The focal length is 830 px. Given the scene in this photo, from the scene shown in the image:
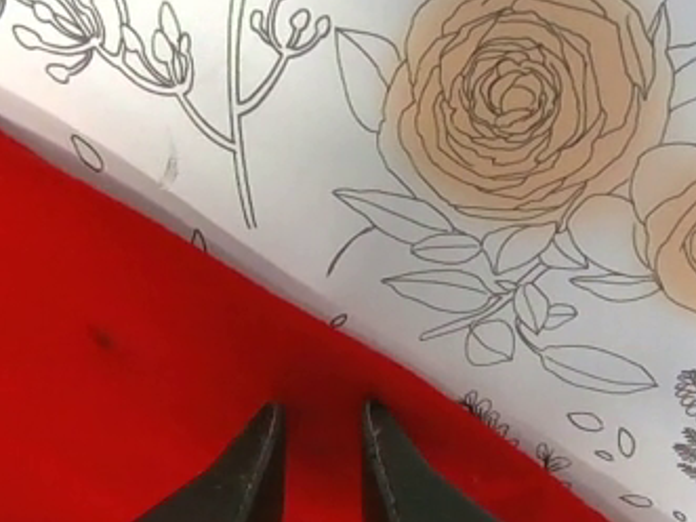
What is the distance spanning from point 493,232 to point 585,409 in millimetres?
38

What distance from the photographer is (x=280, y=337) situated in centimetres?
14.3

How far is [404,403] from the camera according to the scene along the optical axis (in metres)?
0.146

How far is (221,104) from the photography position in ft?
0.419

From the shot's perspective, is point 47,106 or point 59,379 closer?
point 47,106

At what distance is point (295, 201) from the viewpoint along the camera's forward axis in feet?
0.439

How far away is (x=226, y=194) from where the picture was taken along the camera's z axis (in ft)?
0.441

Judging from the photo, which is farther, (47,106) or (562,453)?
(562,453)

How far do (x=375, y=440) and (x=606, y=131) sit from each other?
2.23 inches

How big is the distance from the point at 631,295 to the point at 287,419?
0.204 ft

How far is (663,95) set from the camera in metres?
0.120

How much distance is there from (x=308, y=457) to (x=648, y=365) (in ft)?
0.207

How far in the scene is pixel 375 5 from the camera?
0.390ft

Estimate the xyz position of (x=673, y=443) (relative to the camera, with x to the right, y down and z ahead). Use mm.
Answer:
(58, 33, 147)

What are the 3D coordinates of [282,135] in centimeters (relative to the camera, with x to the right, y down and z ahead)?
(-1.0, -1.9, 12.9)

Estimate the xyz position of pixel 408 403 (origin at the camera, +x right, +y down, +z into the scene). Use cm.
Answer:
(1.1, 2.5, 14.6)

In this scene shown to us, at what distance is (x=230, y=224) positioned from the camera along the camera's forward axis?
137 mm

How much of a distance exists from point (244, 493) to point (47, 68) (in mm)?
74

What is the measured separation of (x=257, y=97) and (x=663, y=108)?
59mm

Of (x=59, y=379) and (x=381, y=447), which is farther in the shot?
(x=59, y=379)

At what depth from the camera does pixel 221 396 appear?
0.149m
